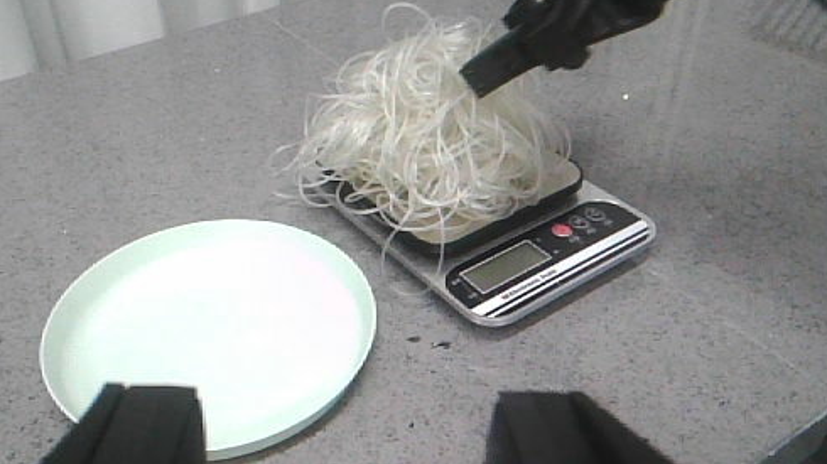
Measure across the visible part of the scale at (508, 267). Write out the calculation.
True size ≈ 16.2 cm
Edges: (393, 258), (655, 230)
Apparent size = √((655 − 393)² + (258 − 230)²) = 263 px
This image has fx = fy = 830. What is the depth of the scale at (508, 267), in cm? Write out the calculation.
Depth = focal length × true size / apparent size = 830 × 16.2 / 263 = 51.1 cm
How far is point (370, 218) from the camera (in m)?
0.528
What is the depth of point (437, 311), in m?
0.488
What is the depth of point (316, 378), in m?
0.436
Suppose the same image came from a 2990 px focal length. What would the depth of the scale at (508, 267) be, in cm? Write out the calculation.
Depth = focal length × true size / apparent size = 2990 × 16.2 / 263 = 184.2 cm
